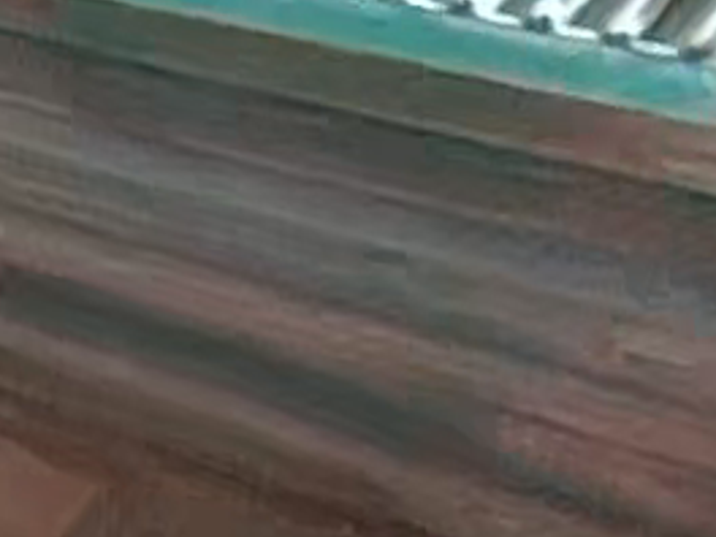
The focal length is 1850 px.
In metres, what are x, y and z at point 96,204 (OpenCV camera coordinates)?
(-0.144, -0.035, 1.011)

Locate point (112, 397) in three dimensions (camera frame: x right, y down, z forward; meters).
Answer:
(-0.142, 0.075, 1.071)

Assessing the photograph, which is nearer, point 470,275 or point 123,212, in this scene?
point 470,275

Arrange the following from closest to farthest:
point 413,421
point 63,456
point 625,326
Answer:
1. point 625,326
2. point 413,421
3. point 63,456

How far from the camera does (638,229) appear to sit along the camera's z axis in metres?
0.86

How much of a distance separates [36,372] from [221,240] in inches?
7.88

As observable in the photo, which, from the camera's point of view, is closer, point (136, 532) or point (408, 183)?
point (408, 183)

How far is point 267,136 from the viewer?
0.95 meters

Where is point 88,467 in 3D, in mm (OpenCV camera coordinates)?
(-170, 126, 1164)

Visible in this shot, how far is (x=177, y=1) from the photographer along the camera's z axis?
960mm

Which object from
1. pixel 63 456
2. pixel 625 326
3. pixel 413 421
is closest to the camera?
pixel 625 326

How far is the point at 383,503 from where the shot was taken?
3.420ft

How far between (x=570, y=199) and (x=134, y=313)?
0.916 feet

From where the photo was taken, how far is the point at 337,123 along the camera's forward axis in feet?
3.05

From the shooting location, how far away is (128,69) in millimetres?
983

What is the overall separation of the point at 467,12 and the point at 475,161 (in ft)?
0.25

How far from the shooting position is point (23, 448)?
1165 mm

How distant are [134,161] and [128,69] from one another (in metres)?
0.05

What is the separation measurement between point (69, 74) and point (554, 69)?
0.28 metres

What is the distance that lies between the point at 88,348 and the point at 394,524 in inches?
8.03

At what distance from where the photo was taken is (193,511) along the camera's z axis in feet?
3.48

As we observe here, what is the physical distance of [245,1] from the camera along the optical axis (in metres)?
0.95

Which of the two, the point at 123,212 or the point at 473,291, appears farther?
the point at 123,212
